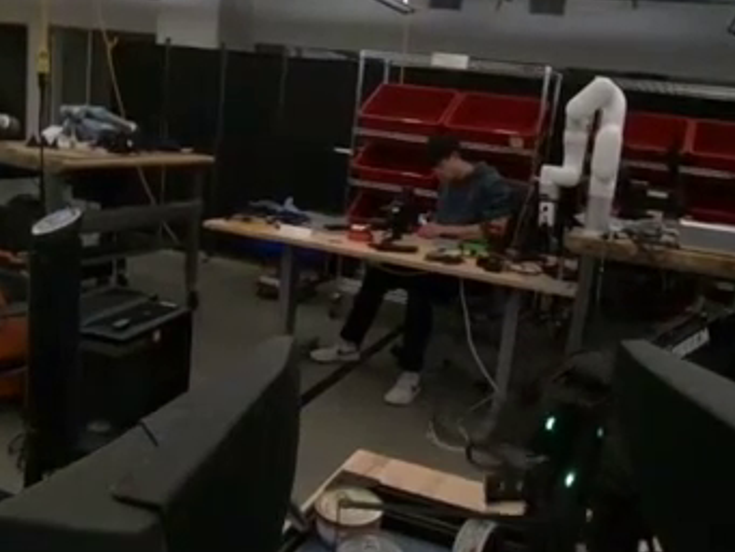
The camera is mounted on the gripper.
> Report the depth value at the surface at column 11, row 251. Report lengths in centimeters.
336.0 centimeters
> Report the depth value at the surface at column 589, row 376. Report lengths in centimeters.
77.6 centimeters
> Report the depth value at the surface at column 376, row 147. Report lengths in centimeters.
434.5 centimeters
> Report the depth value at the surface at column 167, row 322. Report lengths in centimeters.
270.3 centimeters
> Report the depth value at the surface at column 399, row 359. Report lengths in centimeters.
363.6 centimeters
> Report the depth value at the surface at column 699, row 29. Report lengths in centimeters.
474.9 centimeters
